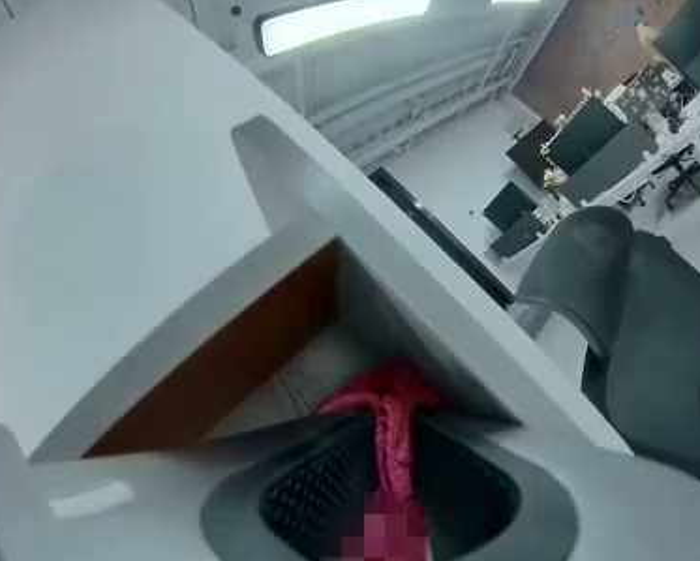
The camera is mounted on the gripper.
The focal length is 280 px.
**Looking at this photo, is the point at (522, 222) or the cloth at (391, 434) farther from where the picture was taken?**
the point at (522, 222)

